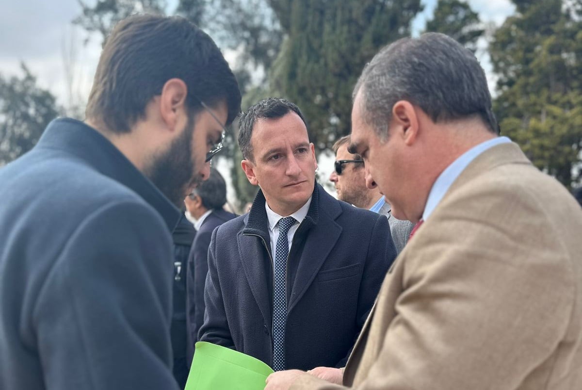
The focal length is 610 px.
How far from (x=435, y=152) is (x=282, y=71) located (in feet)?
82.8

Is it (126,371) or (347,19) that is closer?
(126,371)

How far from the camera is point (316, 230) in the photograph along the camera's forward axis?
300 cm

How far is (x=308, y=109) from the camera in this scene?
1001 inches

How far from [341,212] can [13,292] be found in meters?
1.91

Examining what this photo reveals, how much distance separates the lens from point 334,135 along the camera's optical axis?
991 inches

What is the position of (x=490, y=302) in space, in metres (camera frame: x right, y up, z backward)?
(0.46, -0.25, -1.40)

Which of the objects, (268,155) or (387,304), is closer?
(387,304)

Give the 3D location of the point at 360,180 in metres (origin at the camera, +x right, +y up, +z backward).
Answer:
(0.55, 0.12, -4.81)

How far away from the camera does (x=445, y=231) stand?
4.91 feet

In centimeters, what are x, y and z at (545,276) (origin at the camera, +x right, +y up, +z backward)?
(59, -19, -142)

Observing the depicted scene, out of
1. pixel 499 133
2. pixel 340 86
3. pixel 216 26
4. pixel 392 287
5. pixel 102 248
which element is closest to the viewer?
pixel 102 248

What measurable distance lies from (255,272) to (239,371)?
670mm

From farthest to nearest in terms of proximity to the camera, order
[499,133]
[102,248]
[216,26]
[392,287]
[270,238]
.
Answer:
[216,26]
[270,238]
[499,133]
[392,287]
[102,248]

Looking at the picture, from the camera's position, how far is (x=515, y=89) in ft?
82.6

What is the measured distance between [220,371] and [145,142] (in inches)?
42.9

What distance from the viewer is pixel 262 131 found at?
3.30m

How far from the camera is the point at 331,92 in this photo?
83.2 feet

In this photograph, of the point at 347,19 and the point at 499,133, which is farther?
the point at 347,19

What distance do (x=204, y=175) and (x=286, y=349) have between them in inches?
46.2

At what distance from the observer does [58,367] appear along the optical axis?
1.34 meters

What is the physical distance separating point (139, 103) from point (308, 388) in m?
0.96

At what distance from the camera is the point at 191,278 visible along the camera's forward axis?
17.2ft
